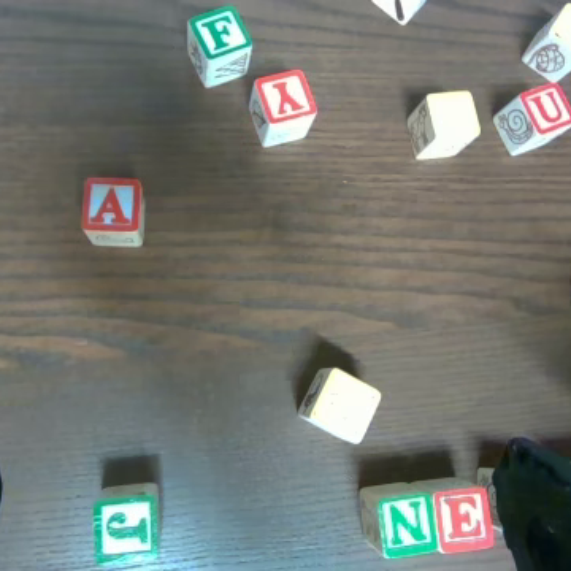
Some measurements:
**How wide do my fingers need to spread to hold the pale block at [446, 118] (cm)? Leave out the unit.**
4.1

